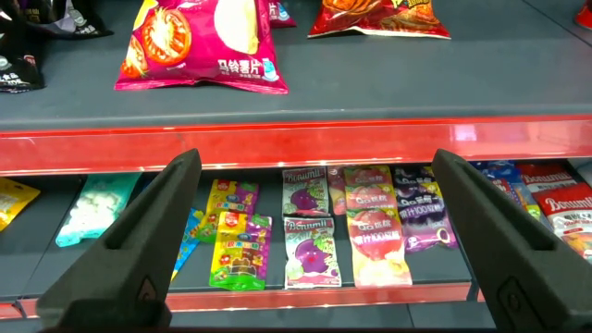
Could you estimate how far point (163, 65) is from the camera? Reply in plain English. Roughly 28.1 cm from the viewpoint.
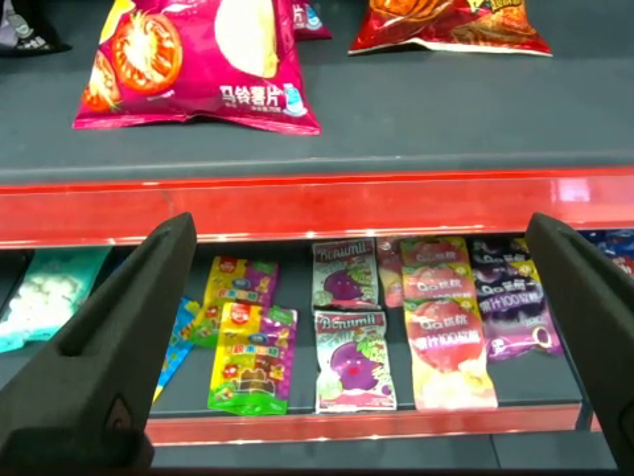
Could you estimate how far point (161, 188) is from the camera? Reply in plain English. Roughly 27.0 cm from the viewpoint.
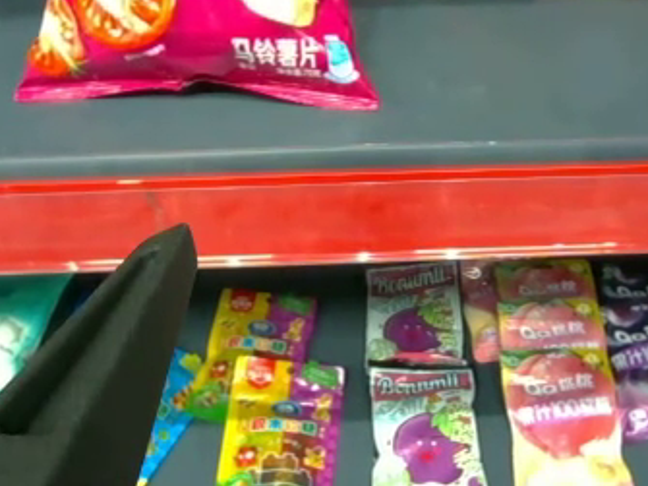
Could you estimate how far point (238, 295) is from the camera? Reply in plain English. Roughly 76.0 cm from the viewpoint.
